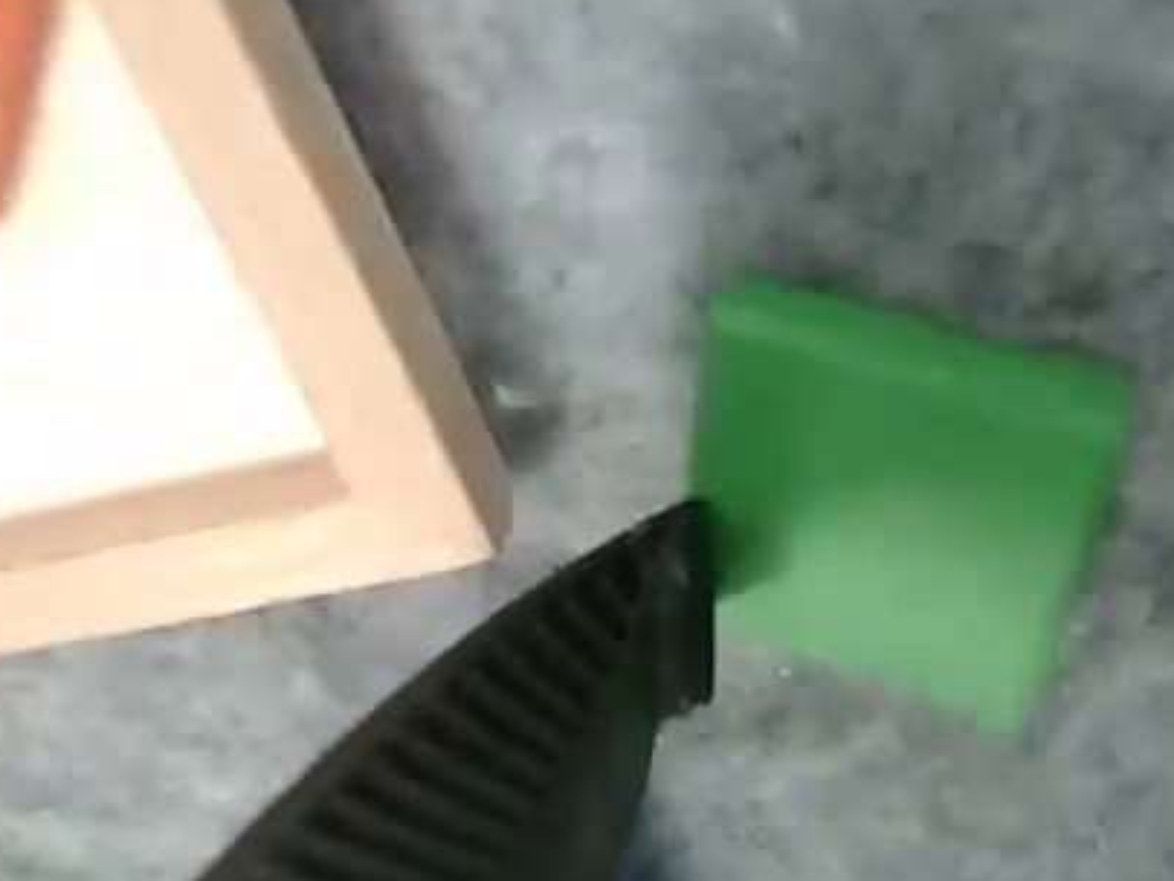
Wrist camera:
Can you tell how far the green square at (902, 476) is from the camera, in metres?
0.109 metres.
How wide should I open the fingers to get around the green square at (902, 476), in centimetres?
3.5 centimetres.
